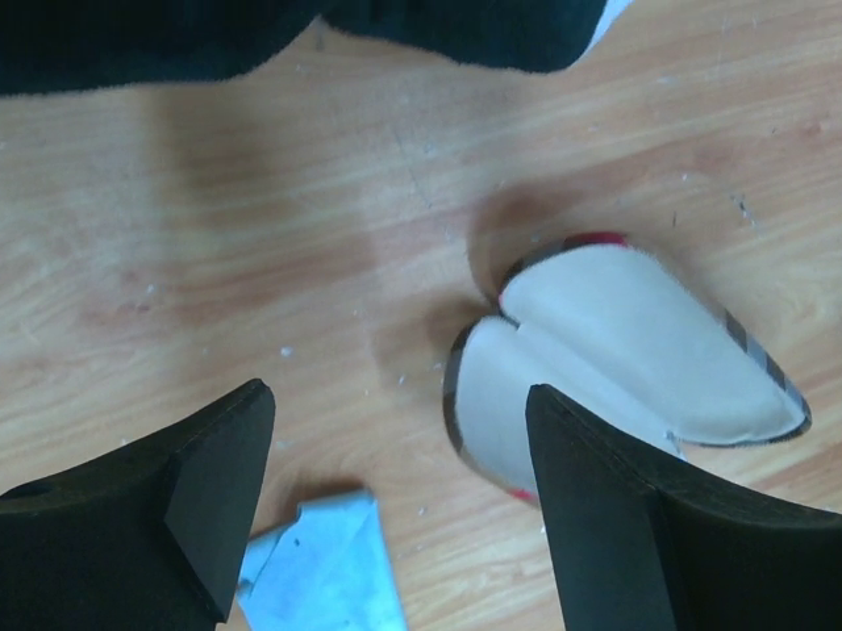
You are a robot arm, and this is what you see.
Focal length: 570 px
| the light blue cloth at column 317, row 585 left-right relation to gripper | Left |
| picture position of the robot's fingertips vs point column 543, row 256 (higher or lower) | Lower |
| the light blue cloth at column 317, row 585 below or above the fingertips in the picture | Below |
